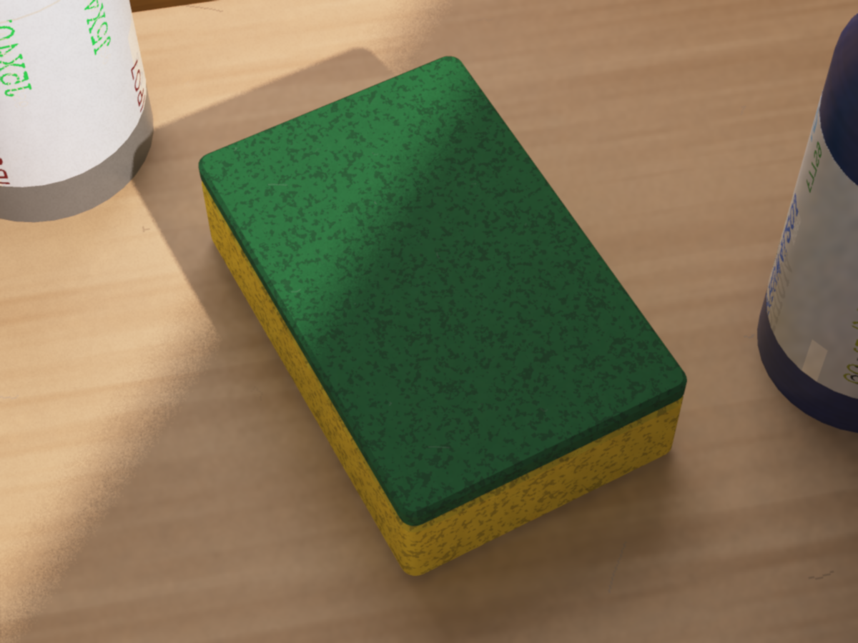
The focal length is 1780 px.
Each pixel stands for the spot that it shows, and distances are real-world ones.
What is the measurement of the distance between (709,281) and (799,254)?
5.6 cm

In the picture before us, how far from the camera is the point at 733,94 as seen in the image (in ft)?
1.552

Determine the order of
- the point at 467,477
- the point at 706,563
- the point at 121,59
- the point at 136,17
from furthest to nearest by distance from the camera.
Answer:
the point at 136,17, the point at 121,59, the point at 706,563, the point at 467,477

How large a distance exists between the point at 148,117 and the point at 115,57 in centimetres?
3.6

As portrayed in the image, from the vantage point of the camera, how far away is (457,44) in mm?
483

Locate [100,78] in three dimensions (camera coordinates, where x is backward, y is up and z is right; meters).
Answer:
(-0.422, 0.058, -0.078)

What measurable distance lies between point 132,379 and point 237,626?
70 millimetres

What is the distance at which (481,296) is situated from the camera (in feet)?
1.313

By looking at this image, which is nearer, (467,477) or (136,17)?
(467,477)

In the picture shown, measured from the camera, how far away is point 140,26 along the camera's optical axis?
48.7 centimetres

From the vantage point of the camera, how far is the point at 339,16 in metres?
0.488

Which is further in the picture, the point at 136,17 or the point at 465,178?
the point at 136,17

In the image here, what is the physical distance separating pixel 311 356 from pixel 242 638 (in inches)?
2.50

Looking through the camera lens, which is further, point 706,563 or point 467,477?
point 706,563

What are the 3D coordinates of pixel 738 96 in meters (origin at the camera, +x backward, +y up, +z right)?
(-0.473, 0.060, 0.082)

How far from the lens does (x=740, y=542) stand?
15.84 inches

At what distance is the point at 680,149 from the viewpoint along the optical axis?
463 mm

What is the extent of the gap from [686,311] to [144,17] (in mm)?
171

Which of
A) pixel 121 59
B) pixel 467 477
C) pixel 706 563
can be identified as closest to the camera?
pixel 467 477

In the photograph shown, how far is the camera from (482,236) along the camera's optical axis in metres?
0.409

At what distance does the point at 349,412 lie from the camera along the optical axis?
1.260 ft

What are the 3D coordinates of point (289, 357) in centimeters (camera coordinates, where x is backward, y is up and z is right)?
(-41.5, -0.8, -3.2)

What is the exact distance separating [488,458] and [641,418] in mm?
37
